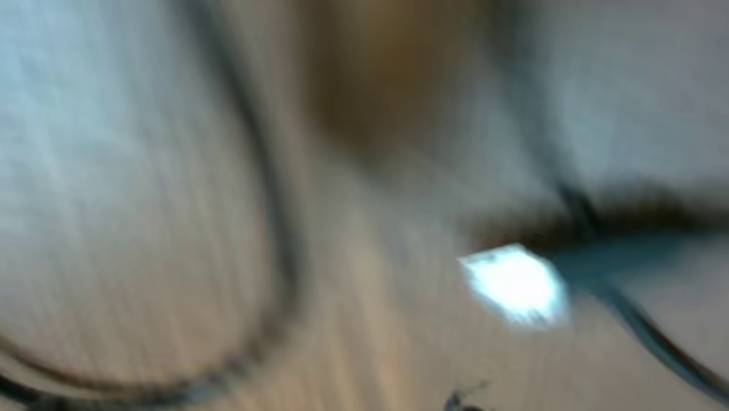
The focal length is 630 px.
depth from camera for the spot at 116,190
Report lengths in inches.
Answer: 5.3
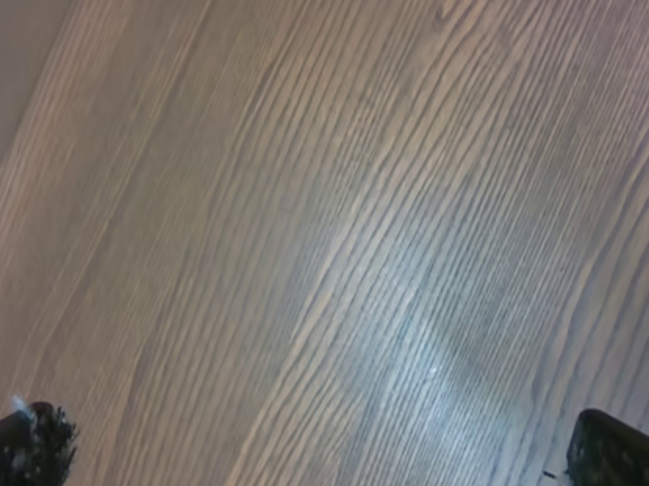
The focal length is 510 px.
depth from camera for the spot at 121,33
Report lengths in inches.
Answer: 19.7
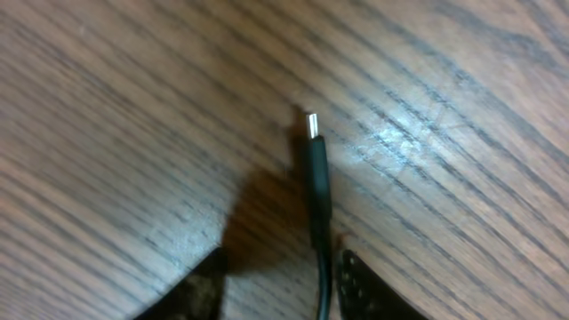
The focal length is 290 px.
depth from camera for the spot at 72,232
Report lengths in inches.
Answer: 3.8
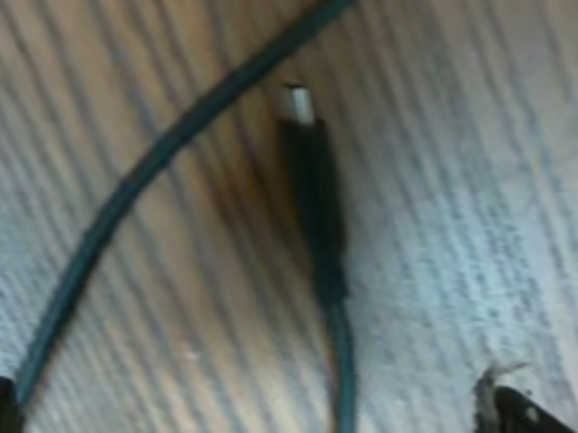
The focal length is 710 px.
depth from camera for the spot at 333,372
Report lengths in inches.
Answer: 5.7
